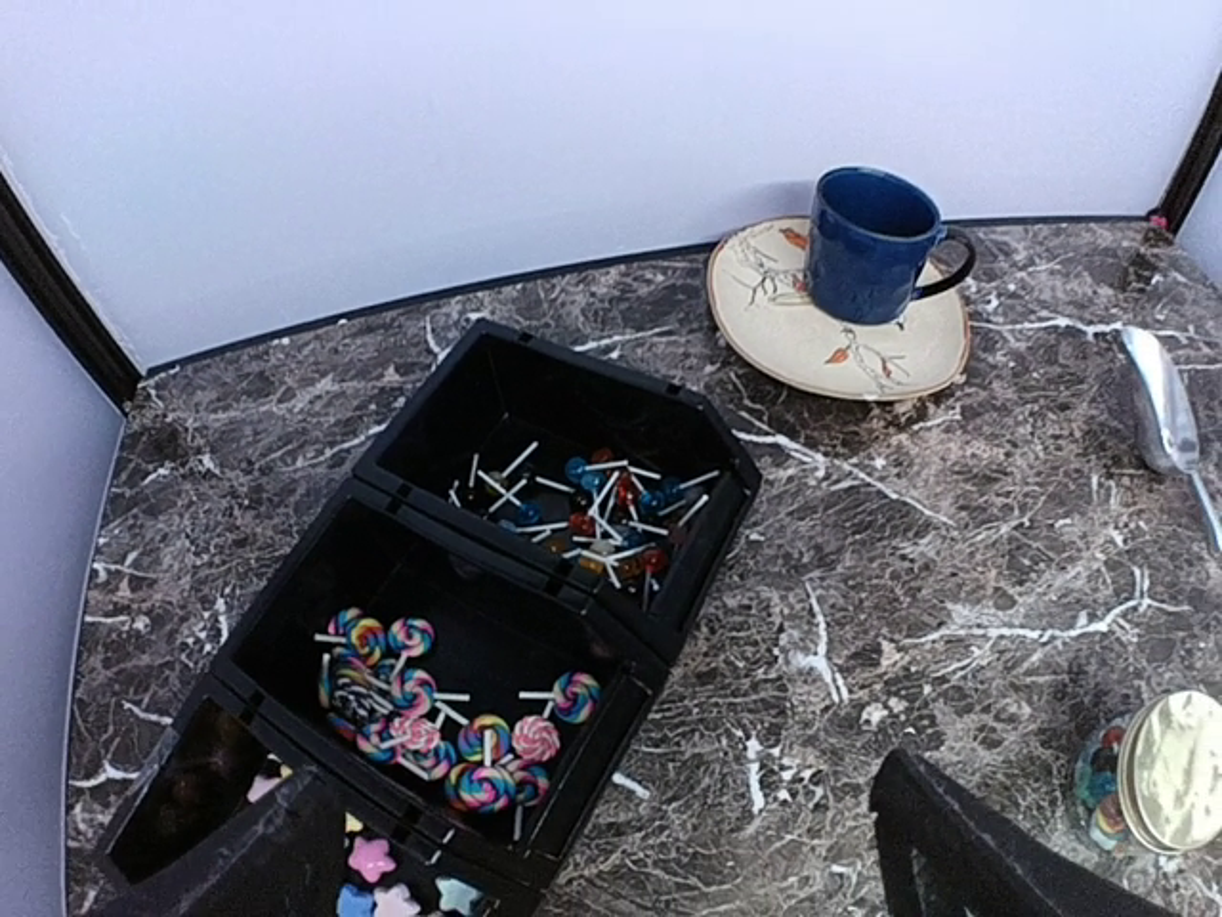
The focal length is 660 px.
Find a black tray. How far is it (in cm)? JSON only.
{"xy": [506, 390], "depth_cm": 39.7}
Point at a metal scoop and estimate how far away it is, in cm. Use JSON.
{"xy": [1165, 444], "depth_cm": 33.6}
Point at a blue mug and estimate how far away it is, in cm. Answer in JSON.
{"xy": [854, 201], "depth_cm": 42.6}
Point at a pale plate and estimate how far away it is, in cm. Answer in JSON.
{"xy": [766, 314], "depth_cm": 45.5}
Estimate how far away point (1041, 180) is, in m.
0.526
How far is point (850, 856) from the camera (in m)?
0.265
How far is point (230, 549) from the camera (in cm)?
38.7
